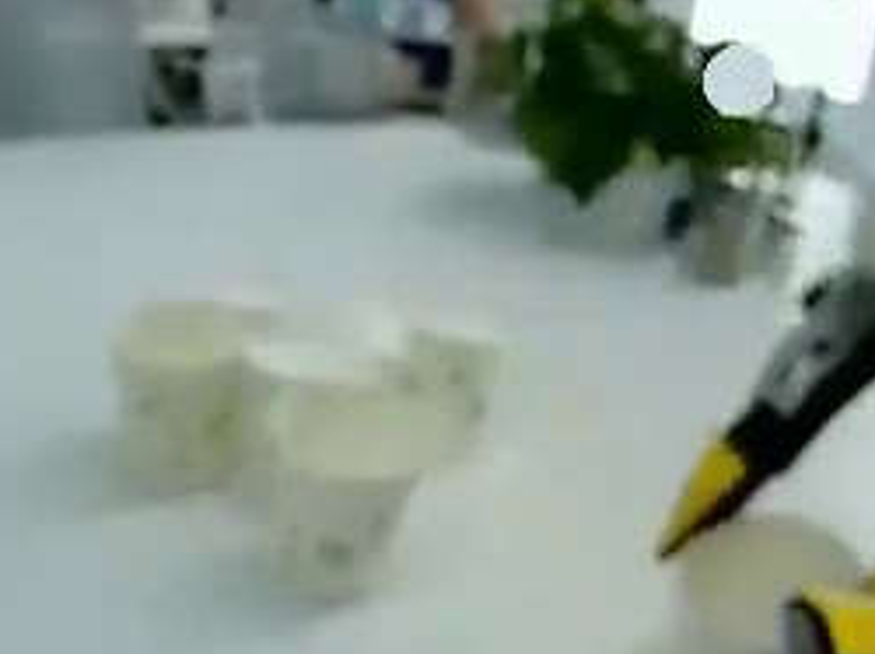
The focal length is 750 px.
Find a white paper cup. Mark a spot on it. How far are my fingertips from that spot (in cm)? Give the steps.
Where the fingertips would meet: pixel (333, 580), depth ≈ 12.4 cm
White paper cup: pixel (180, 344), depth ≈ 36.4 cm
Ahead = object depth - fingertip depth = 36.4 - 12.4 = 24.0 cm
Right of the fingertips ≈ -8.1 cm
Down from the fingertips ≈ -2.5 cm
Total distance = sqrt(ahead^2 + right^2 + down^2) = sqrt(24.0^2 + (-8.1)^2 + (-2.5)^2) = 25.5 cm
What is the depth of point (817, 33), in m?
4.360
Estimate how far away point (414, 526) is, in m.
0.374
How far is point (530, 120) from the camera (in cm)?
84.6
